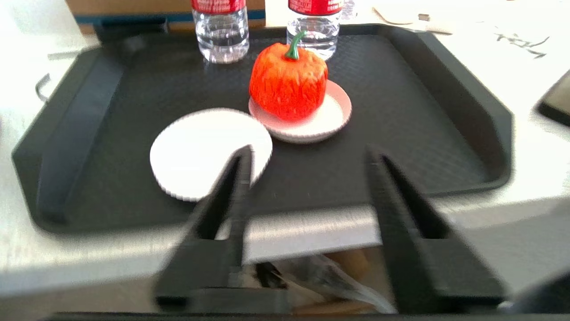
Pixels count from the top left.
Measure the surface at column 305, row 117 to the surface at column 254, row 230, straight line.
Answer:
4.4 inches
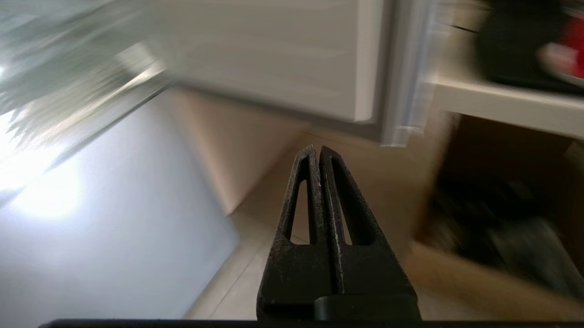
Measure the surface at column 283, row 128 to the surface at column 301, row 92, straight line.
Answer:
41.3 inches
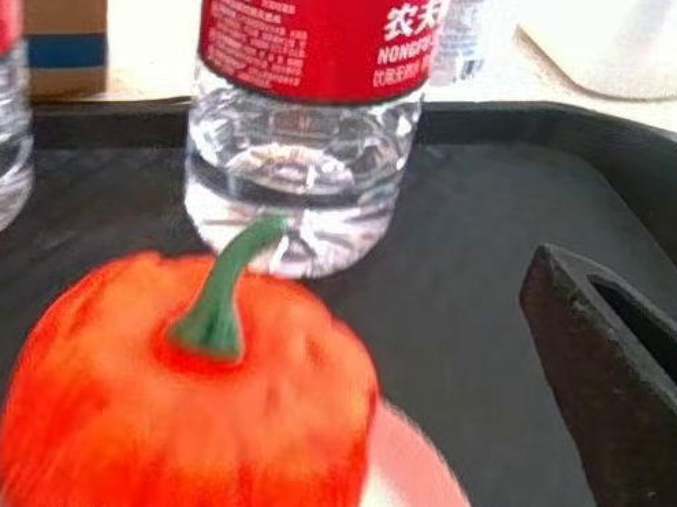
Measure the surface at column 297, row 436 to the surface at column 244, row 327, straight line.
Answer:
0.9 inches
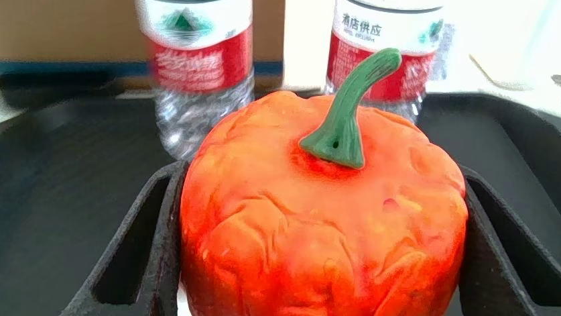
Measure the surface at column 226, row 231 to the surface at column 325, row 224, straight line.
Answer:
0.8 inches
